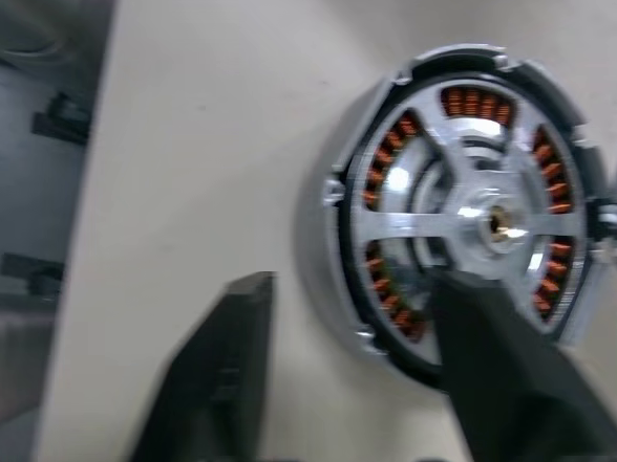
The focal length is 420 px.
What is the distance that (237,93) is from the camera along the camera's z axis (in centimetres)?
11.6

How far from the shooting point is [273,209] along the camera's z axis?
118 mm

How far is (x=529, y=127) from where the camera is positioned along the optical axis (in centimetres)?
12.4

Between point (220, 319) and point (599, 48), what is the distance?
0.577 feet

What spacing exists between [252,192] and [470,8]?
0.10m

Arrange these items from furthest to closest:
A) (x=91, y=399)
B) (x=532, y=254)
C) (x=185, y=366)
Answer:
(x=532, y=254) → (x=91, y=399) → (x=185, y=366)

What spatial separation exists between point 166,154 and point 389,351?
0.08 metres

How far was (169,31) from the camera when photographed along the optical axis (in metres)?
0.11

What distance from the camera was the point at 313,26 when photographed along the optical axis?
0.404ft

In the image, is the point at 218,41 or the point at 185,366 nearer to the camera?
the point at 185,366

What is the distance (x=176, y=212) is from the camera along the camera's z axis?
0.11m

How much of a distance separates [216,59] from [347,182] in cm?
5.0

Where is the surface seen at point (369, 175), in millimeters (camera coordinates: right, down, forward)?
(16, -15, 110)

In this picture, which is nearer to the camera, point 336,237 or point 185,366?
point 185,366

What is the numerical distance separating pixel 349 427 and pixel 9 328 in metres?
0.23

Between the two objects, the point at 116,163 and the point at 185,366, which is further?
the point at 116,163

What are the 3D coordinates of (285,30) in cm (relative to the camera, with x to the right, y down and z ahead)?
(-0.6, -5.8, 12.0)

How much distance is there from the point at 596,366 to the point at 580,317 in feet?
0.12

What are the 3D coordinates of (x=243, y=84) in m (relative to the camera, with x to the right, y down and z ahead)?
(-0.018, -0.041, 0.116)

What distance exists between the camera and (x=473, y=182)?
115 mm

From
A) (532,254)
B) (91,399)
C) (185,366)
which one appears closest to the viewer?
(185,366)

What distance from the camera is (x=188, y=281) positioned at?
4.28 inches

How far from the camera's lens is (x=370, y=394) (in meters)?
0.12
